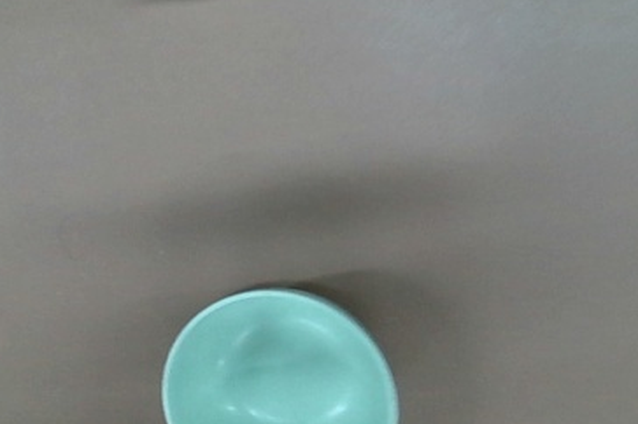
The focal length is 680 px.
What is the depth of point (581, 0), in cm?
36.0
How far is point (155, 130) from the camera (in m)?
0.423
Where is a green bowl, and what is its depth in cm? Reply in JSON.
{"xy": [277, 386], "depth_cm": 43.7}
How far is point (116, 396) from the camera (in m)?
0.468
